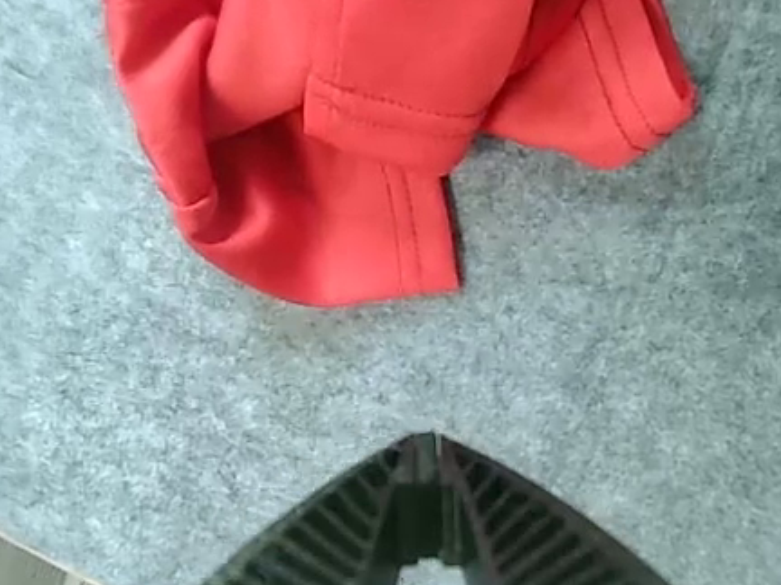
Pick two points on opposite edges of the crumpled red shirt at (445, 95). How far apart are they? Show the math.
True size: about 15.1 cm
Edge pixels: (123, 95), (695, 95)
Size in pixels = 695 - 123 = 572 px
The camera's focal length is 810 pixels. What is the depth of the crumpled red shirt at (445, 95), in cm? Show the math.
Distance = focal length * true size / size in pixels = 810 * 15.1 / 572 = 21.4 cm
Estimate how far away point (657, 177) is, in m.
0.241
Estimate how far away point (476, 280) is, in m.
0.254
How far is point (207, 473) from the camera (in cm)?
28.0
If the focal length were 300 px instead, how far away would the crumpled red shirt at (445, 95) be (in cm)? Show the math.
Distance = focal length * true size / size in pixels = 300 * 15.1 / 572 = 7.9 cm
